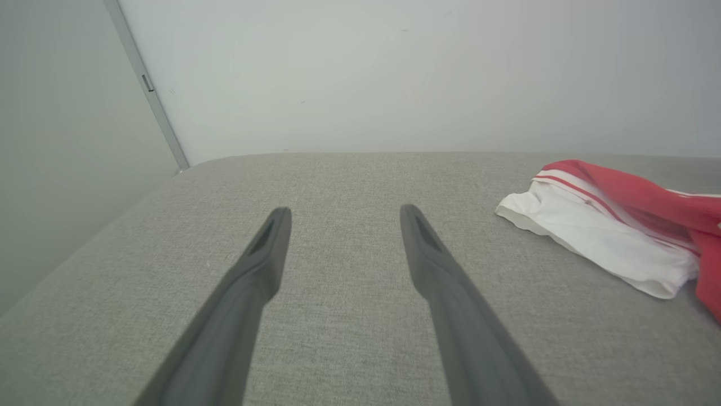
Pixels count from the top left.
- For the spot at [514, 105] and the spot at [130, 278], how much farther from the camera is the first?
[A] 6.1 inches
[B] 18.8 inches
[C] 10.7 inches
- C
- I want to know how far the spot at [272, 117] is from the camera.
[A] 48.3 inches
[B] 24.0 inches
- B
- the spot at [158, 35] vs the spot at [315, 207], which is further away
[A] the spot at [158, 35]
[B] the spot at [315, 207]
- A
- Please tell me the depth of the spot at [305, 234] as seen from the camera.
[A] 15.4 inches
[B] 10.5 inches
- B
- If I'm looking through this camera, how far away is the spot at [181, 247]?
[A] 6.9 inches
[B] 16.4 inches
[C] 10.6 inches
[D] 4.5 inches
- C
